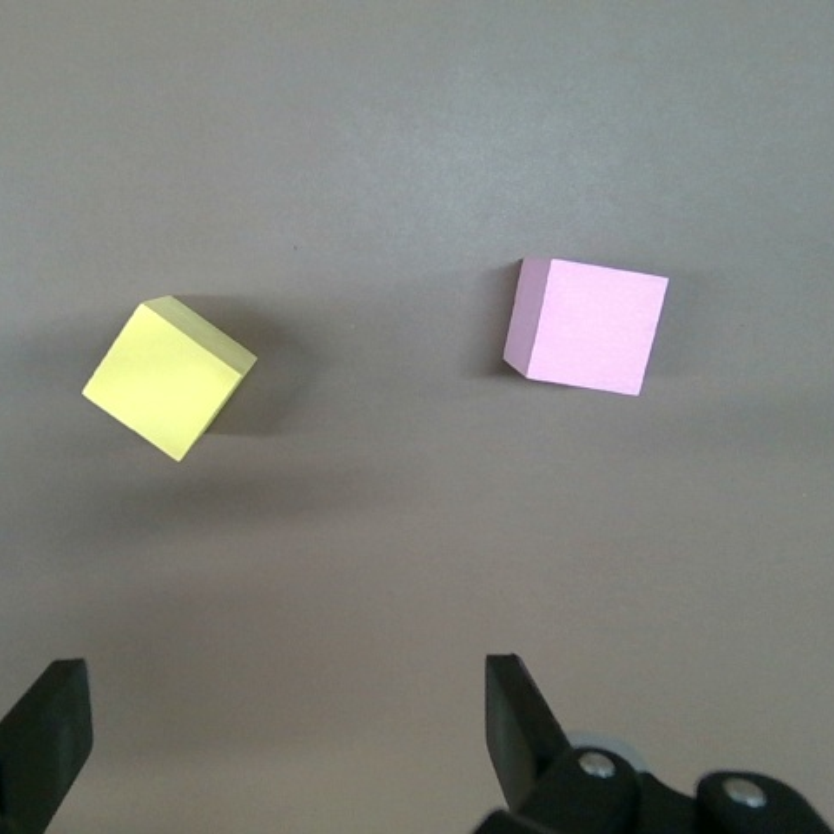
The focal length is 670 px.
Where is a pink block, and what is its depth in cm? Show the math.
Location: (582, 317)
Opposite edges: (574, 384), (594, 266)
Size in pixels = √((594 - 574)² + (384 - 266)²) = 120 px
True size ≈ 5.9 cm
Distance = focal length × true size / size in pixels = 670 × 5.9 / 120 = 32.9 cm
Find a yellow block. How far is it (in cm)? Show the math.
Location: (169, 372)
Opposite edges: (130, 427), (206, 321)
Size in pixels = √((206 - 130)² + (427 - 321)²) = 130 px
True size ≈ 7.3 cm
Distance = focal length × true size / size in pixels = 670 × 7.3 / 130 = 37.6 cm
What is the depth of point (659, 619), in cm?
43.6
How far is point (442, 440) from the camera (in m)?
0.413
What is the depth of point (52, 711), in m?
0.129
